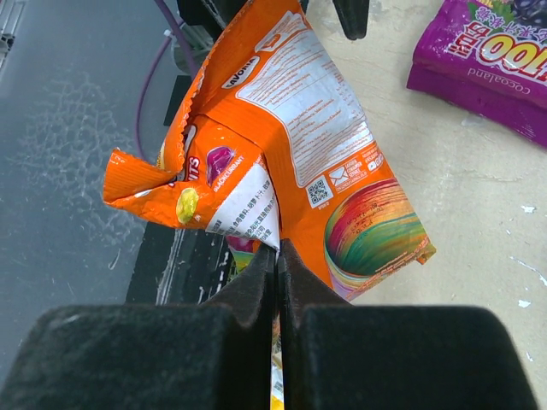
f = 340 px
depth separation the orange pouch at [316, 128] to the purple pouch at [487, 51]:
10cm
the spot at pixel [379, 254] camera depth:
17cm
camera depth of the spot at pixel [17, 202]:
48cm
